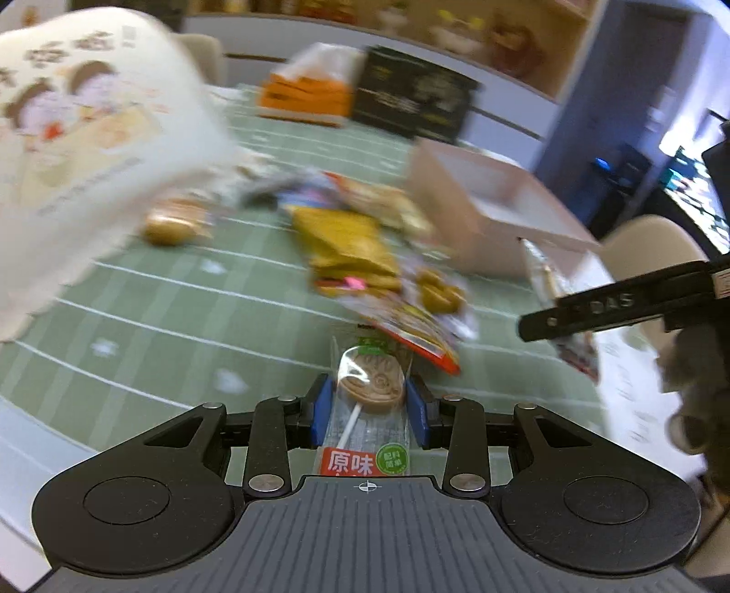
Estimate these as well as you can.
- Guess how far point (443, 262) is from the lens.
- 0.345 m
- Ranking the wrapped brown lollipop @ (372, 388) and the small round bun @ (175, 224) by distance from the camera, which comes out farther?
- the small round bun
- Which is the closer of the two, point (181, 197) or the black box @ (415, 95)?
- point (181, 197)
- Determine the distance from the small round bun @ (175, 224) to the green tablecloth @ (182, 300).
- 0.078 m
- Camera-to-green tablecloth @ (182, 300) range?
- 0.228 m
- What is the depth value of the yellow packet @ (351, 246)?
- 0.281 m
- How far back from the lens is the beige chair @ (652, 251)?
- 0.688 m
